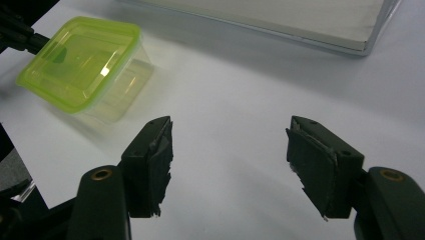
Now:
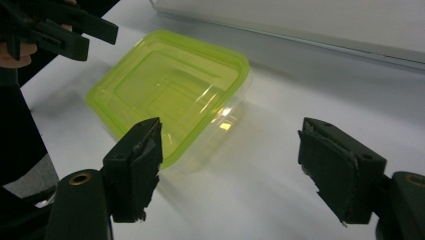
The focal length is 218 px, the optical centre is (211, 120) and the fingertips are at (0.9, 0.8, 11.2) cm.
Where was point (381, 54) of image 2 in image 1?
[300, 36]
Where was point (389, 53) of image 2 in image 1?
[310, 36]
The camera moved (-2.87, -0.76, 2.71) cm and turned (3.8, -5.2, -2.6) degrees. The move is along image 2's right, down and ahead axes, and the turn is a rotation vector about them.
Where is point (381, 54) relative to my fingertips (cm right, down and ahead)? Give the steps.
Match in image 1: (300, 36)
Lens distortion: small
With the camera's turn undone = (300, 36) rotated by (-3.8, 5.2, 2.6) degrees = (325, 54)
Shift in x = 325 − 381 = -56 px
Pixels from centre = 325 − 211 = 114 px
Depth = (focal length × move right − pixels from centre × move ahead) ÷ shift = (218 × (-2.87) − 114 × 2.71) ÷ (-56) = (-625.66 − 308.94) ÷ (-56) = -934.6 ÷ (-56) = 16.7 cm
Right of the camera = (x − centre x) × depth ÷ focal length = (381 − 211) × 16.7 ÷ 218 = 13.0 cm
Down from the camera = (y − centre y) × depth ÷ focal length = (54 − 120) × 16.7 ÷ 218 = -5.1 cm
Offset = (right, down, depth) − fingertips = (13.0, -5.1, 16.7) − (0.9, 0.8, 11.2) = (12.1, -5.9, 5.5) cm
Would the fingertips close on that exact spot? no
